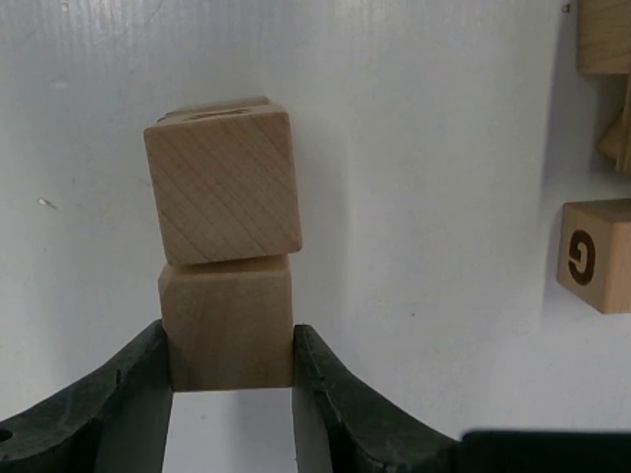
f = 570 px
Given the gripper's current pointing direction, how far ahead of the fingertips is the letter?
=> 0.029 m.
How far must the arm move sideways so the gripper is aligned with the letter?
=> 0.118 m right.
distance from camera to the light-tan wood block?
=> 0.129 m.
